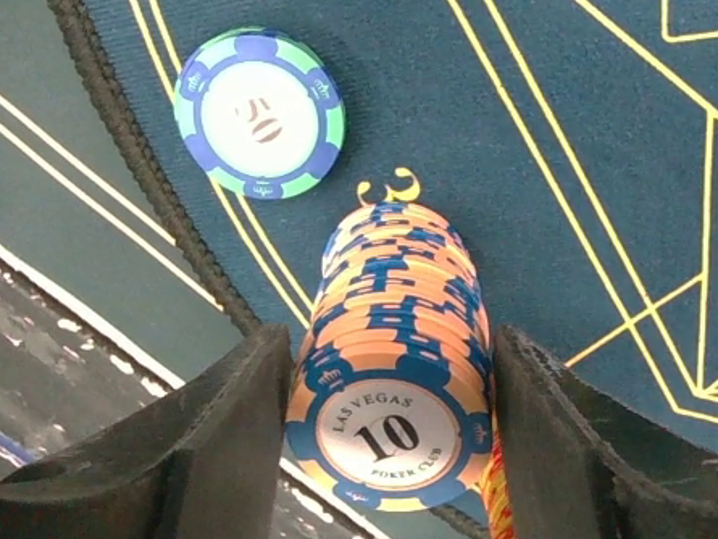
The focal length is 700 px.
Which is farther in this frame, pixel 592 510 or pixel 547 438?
pixel 547 438

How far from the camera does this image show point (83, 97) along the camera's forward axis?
0.619 ft

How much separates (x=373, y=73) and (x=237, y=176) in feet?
0.136

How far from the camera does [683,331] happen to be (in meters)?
0.190

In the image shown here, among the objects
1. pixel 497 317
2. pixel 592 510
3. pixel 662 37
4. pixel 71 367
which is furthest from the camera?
pixel 71 367

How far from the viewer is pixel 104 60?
0.586ft

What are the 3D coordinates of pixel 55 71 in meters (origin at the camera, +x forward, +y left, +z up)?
(0.186, 0.079, 0.052)

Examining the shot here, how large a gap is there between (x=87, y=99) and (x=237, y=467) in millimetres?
128

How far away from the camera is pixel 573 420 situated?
3.57 inches

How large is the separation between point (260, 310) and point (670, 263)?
0.380 ft

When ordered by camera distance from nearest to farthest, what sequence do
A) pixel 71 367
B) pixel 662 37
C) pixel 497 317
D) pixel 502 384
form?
pixel 502 384
pixel 662 37
pixel 497 317
pixel 71 367

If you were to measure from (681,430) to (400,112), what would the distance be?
0.127 m

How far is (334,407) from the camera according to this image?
0.131m

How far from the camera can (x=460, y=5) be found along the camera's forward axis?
0.159m

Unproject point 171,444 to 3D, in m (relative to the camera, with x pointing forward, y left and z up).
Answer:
(0.085, 0.022, -0.021)

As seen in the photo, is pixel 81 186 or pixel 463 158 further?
pixel 81 186

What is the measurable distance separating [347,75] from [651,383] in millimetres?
123

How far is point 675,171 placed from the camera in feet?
0.556

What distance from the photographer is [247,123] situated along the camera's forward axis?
0.545 feet

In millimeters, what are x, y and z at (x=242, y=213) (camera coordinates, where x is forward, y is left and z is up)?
(194, 32, 15)

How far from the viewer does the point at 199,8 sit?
16.9cm

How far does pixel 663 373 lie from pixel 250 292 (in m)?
0.122

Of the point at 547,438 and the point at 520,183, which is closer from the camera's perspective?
the point at 547,438
